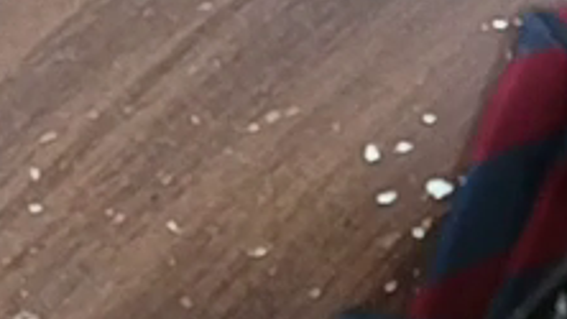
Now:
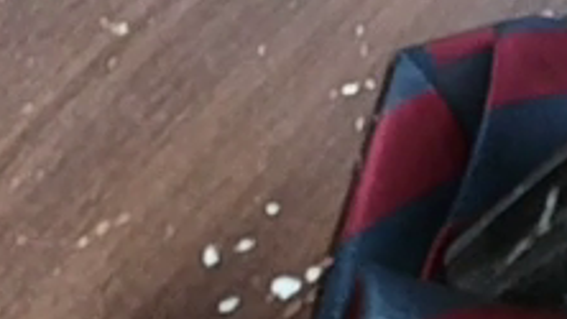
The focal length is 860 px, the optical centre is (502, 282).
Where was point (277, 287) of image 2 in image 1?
[431, 187]
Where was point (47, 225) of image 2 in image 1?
[220, 110]
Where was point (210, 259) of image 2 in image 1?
[371, 155]
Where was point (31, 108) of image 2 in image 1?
[209, 6]
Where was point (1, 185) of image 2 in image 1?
[178, 69]
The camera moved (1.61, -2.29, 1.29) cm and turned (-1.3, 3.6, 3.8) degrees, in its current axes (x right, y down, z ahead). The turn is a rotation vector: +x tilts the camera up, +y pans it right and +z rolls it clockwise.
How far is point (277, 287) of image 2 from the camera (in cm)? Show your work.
Same point in image 1: (431, 187)
Lens distortion: small
Corrected for the turn = (431, 187) rotated by (1.3, -3.6, -3.8) degrees = (369, 173)
Shift in y = 173 - 287 = -114 px
Pixels from centre = 173 - 282 = -109 px
Depth = (focal length * move down - pixels from centre * move ahead) / shift = (860 * (-2.29) - (-109) * 1.29) / (-114) = (-1969.4 - (-140.61)) / (-114) = -1828.79 / (-114) = 16.0 cm
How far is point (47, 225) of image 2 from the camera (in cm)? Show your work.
Same point in image 1: (220, 110)
Lens distortion: too large to triangulate
Depth ≈ 14.3 cm
